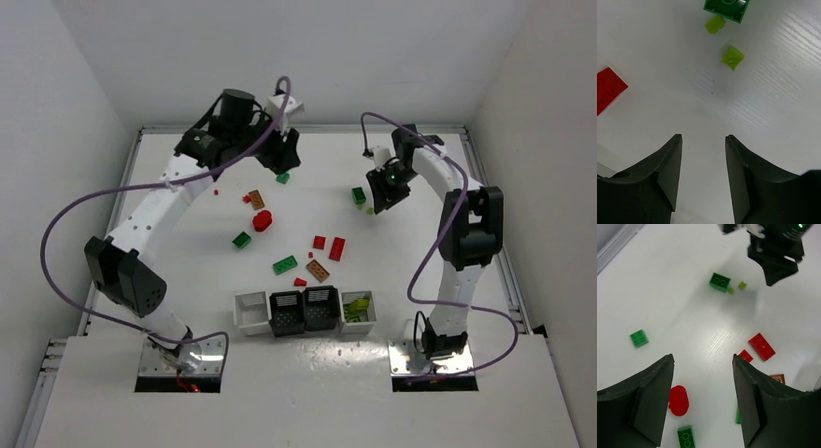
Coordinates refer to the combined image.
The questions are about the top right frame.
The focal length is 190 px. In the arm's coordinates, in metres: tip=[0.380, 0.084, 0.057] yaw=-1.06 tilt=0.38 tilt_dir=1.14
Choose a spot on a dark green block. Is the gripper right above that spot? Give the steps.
Dark green block: at (727, 4)
Going straight down, the gripper lands at: (718, 95)
Gap right in the picture ≈ 0.007 m
Gap up in the picture ≈ 0.090 m
Picture right, in the arm's axes = (cos(yaw), sin(yaw)) = (cos(-1.06), sin(-1.06)) = (0.489, -0.872)
Picture up, in the arm's axes = (-sin(yaw), cos(yaw)) = (0.872, 0.489)
Move = gap right × picture right + gap up × picture up = 0.007 × (0.489, -0.872) + 0.090 × (0.872, 0.489) = (0.082, 0.038) m
Goal = tip + move = (0.380, 0.084) + (0.082, 0.038) = (0.462, 0.122) m
Length of the move = √(0.082² + 0.038²) = 0.090 m
Lined up (within 0.02 m)? 0.090 ≥ 0.02, so no
